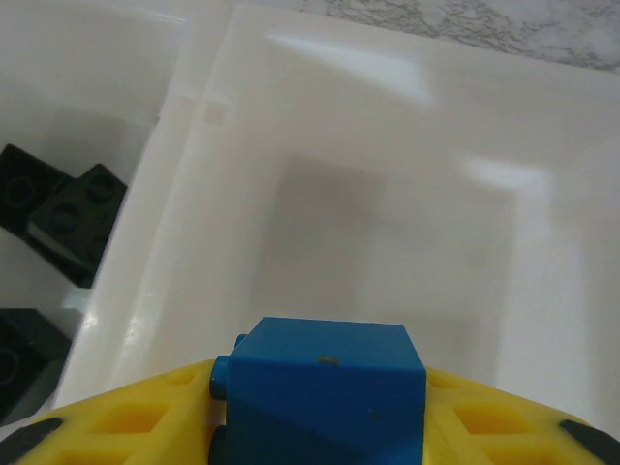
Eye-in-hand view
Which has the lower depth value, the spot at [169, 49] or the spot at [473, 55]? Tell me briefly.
The nearer one is the spot at [473, 55].

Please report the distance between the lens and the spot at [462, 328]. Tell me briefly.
Looks like 16.0cm.

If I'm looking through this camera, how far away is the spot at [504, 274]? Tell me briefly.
The spot at [504, 274] sits about 16.4cm away.

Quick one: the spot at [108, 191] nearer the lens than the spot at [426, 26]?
Yes

